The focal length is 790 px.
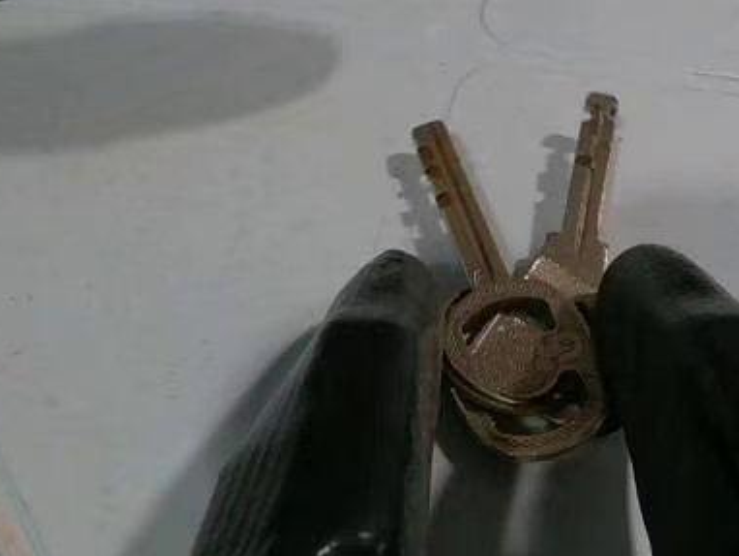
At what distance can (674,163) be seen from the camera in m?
0.12

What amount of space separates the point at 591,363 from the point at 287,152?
0.06 meters

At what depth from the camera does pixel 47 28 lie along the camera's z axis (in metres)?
0.14

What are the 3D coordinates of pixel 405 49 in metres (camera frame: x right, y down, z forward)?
(0.007, -0.041, 0.140)

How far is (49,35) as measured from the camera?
0.14 m

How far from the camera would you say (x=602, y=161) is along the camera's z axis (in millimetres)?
122

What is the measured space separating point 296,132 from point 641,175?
5.7 centimetres

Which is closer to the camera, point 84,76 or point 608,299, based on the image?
point 608,299

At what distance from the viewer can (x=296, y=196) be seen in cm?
12.5

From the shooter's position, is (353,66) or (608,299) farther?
(353,66)

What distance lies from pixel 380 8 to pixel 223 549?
0.357 ft

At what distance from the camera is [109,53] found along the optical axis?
140 mm

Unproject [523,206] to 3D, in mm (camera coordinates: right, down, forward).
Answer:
(24, -11, 121)

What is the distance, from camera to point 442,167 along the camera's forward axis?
0.12 meters

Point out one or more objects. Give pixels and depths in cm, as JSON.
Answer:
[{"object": "keys", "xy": [515, 307], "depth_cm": 11.0}]

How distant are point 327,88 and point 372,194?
24 mm

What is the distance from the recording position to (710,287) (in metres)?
0.09

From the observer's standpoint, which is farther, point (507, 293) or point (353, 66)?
point (353, 66)
